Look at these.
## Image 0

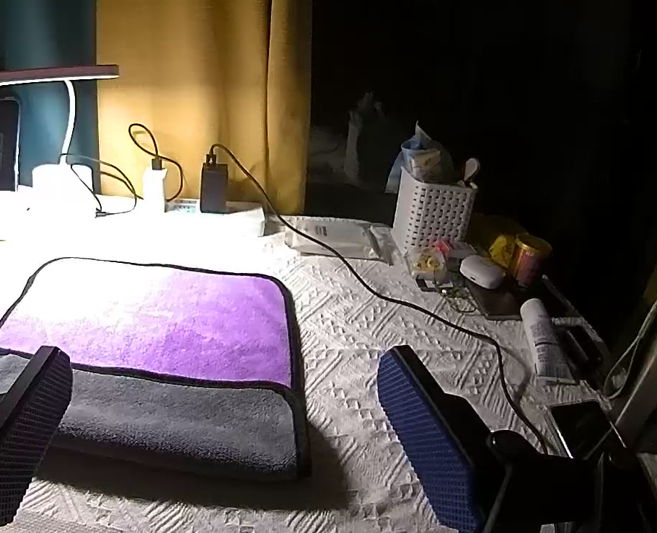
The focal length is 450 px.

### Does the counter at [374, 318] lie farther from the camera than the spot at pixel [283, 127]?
No

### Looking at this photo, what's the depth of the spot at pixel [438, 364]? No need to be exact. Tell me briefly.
444 millimeters or so.

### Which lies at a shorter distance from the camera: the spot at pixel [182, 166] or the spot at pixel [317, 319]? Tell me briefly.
The spot at pixel [317, 319], I think.

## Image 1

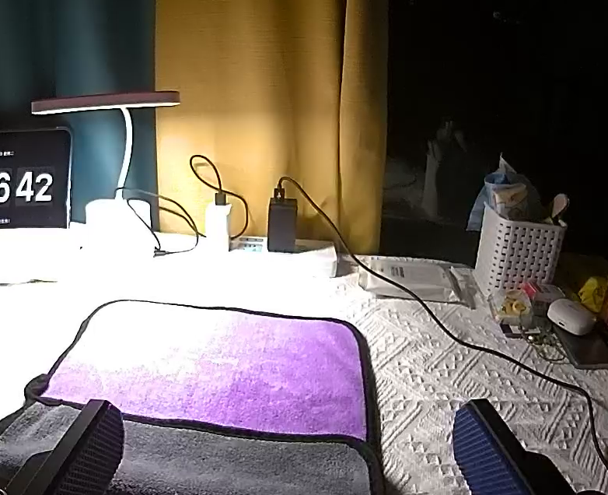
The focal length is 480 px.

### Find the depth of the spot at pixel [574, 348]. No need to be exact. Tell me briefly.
It's 487 millimeters away.

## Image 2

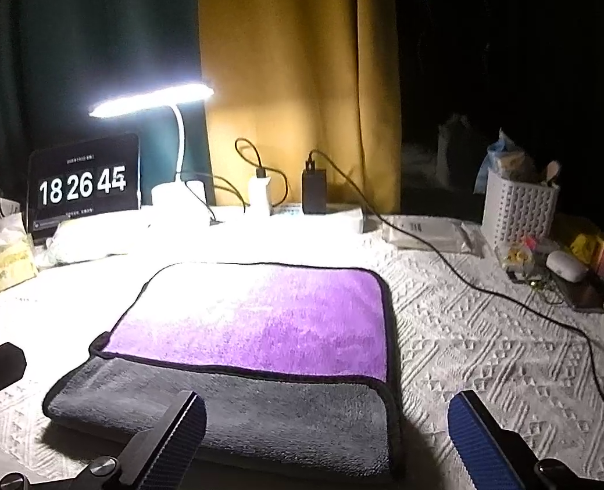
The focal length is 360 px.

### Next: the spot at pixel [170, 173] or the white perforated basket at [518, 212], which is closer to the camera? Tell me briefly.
The white perforated basket at [518, 212] is nearer.

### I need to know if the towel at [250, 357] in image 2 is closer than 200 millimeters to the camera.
No

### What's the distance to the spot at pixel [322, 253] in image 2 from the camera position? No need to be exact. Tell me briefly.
Looks like 500 millimeters.

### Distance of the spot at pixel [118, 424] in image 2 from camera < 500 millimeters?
Yes

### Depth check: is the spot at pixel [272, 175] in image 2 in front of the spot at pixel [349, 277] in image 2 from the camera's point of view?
No

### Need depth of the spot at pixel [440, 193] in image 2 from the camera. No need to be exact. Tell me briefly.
It's about 597 millimeters away.

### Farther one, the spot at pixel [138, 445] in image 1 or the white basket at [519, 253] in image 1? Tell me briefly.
The white basket at [519, 253] in image 1, it's more distant.

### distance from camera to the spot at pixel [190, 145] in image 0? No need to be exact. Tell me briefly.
Approximately 625 millimeters.

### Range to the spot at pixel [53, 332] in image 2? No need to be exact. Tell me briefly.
Close to 346 millimeters.

